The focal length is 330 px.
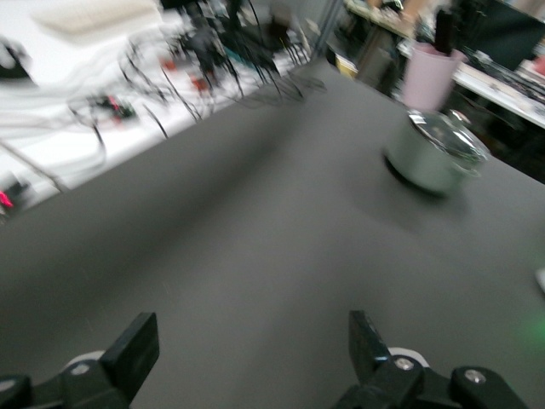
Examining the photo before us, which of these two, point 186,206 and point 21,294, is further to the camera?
point 186,206

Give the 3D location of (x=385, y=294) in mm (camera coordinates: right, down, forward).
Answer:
(207, 162, 617)

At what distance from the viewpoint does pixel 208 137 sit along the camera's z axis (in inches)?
30.16

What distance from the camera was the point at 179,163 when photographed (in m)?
0.674

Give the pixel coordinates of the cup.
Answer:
[430, 76]

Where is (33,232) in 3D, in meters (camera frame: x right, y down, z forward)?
(-0.350, 0.035, 0.474)

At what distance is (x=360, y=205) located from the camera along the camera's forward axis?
0.782 m

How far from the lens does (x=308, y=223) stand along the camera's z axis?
679 millimetres

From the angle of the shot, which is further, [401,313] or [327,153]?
[327,153]

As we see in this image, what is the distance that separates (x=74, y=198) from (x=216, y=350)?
0.338 meters

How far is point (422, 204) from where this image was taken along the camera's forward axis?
88.1 centimetres

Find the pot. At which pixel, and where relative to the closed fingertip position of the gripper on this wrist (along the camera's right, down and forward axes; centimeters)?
(435,153), offset (42.0, -20.1, 67.4)

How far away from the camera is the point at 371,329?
13.1 cm

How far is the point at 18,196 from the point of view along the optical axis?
50.3 cm

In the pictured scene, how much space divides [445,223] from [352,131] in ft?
1.274

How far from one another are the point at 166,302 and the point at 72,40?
2.607 feet

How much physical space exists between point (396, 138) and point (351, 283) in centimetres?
50.9

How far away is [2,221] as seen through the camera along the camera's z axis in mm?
470

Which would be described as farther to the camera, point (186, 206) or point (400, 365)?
point (186, 206)
